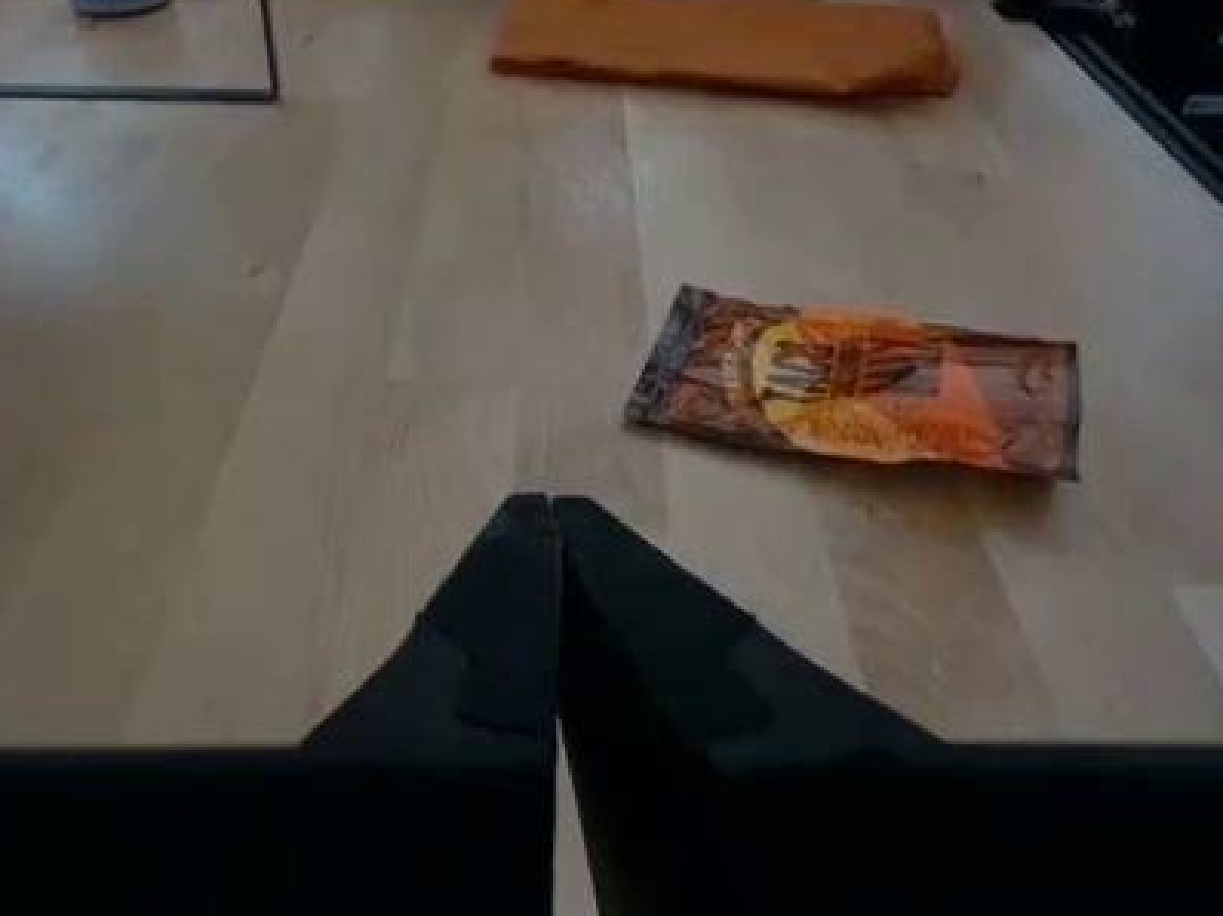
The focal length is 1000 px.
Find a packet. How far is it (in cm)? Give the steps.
Pixel: (772, 376)
Opposite edges: (652, 356), (1077, 421)
Span in pixels = √((1077 − 652)² + (421 − 356)²) = 430 px
Physical span ≈ 12.3 cm
Depth = focal length × physical span / span in pixels = 1000 × 12.3 / 430 = 28.6 cm
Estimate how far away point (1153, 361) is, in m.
0.330
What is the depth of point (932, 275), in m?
0.370
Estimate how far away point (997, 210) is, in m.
0.407
